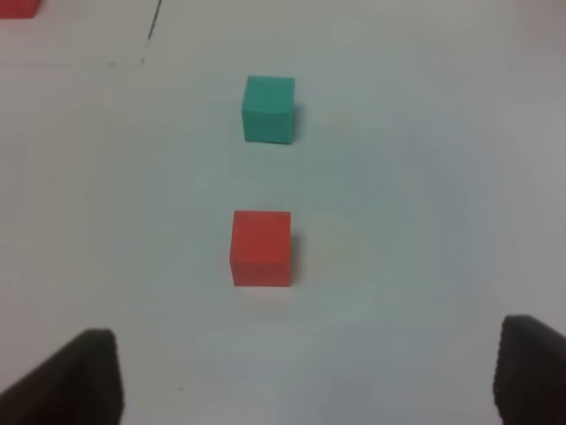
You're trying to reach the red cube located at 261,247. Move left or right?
Left.
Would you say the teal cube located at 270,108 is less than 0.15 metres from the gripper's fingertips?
No.
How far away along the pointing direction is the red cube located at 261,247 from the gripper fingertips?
Approx. 0.223 metres.
